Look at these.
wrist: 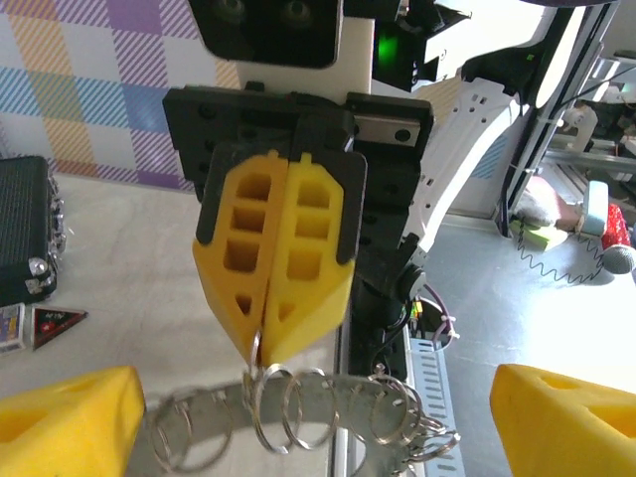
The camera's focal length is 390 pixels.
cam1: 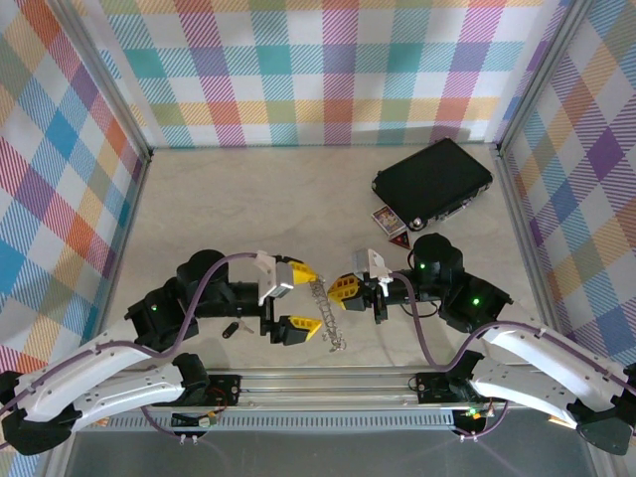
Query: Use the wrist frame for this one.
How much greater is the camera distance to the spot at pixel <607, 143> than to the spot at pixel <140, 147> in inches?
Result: around 13.8 inches
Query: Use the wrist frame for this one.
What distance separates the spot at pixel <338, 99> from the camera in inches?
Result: around 6.1 inches
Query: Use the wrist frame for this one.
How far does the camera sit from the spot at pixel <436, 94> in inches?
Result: around 25.8 inches
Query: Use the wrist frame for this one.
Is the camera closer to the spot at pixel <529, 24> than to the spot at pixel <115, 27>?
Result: yep
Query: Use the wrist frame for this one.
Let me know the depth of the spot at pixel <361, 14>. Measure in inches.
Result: around 4.5 inches
